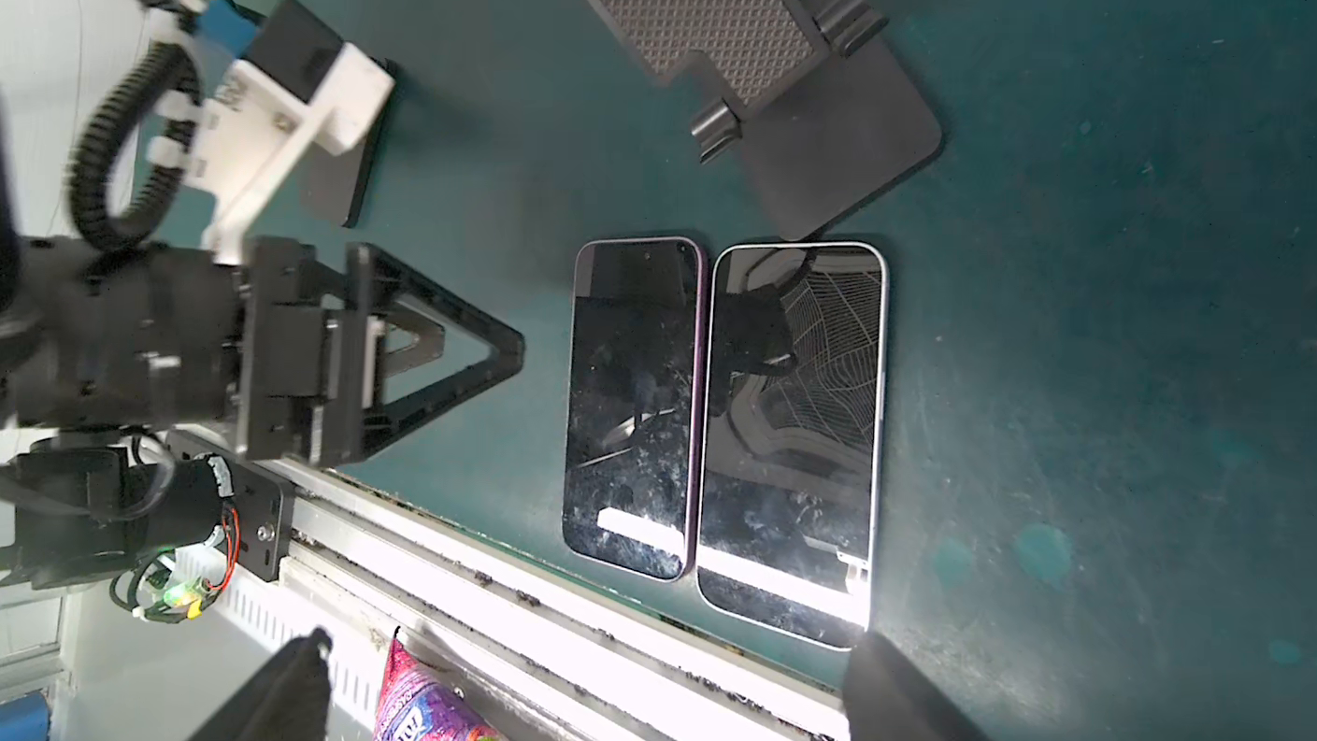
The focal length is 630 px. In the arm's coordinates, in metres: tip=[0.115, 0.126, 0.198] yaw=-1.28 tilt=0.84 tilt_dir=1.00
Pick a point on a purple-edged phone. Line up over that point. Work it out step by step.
Purple-edged phone: at (637, 282)
Going straight down, the gripper lands at: (861, 503)
Error right in the picture ≈ -0.098 m
Error up in the picture ≈ 0.092 m
Picture right, in the arm's axes = (cos(yaw), sin(yaw)) = (cos(-1.28), sin(-1.28)) = (0.287, -0.958)
Picture up, in the arm's axes = (-sin(yaw), cos(yaw)) = (0.958, 0.287)
Move = error right · picture right + error up · picture up = -0.098 · (0.287, -0.958) + 0.092 · (0.958, 0.287) = (0.060, 0.120) m
Target = tip + move = (0.115, 0.126) + (0.060, 0.120) = (0.175, 0.246) m
Distance to move = √(0.060² + 0.120²) = 0.134 m
Lined up to begin with (within 0.02 m)? 0.134 ≥ 0.02, so no
